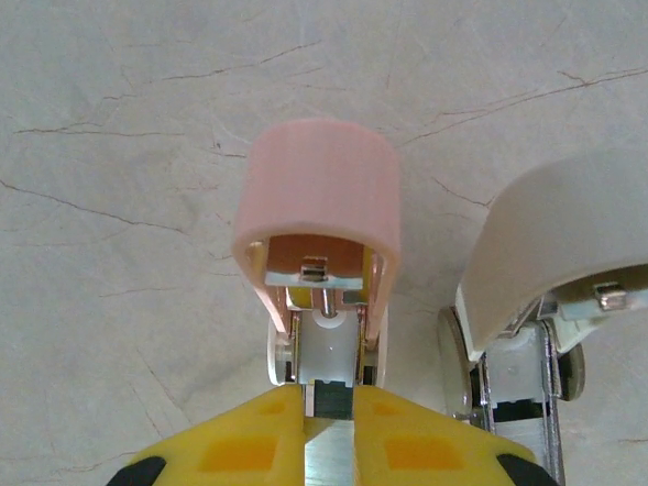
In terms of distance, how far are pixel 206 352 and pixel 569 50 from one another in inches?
5.04

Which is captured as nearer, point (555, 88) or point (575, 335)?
point (575, 335)

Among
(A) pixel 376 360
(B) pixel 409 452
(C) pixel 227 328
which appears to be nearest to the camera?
(B) pixel 409 452

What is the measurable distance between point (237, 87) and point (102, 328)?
3.13 inches

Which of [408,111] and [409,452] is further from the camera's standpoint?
[408,111]

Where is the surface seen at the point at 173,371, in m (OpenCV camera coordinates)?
(-0.044, 0.038, 0.126)

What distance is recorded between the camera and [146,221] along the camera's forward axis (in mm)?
122

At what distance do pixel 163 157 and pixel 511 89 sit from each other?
0.095m

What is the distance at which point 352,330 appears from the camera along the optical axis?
9.8cm

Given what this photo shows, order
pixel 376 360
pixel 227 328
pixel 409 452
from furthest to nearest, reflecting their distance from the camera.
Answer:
pixel 227 328, pixel 376 360, pixel 409 452

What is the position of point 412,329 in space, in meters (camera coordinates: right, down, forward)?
(0.025, 0.024, 0.120)

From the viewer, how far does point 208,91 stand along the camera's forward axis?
0.386 ft

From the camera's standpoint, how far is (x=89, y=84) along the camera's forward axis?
0.120 meters

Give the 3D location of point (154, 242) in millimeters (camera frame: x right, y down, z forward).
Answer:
(-48, 0, 123)

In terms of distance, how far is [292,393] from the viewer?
0.279ft

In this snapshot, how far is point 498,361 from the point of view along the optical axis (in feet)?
0.321

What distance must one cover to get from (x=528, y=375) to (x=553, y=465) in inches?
1.03

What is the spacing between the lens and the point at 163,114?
0.119 metres

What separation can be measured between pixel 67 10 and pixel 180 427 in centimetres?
12.2

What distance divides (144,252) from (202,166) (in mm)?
30

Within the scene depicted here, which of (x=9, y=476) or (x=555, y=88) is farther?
(x=9, y=476)

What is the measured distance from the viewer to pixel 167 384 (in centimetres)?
12.7

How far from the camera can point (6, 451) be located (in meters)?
0.132
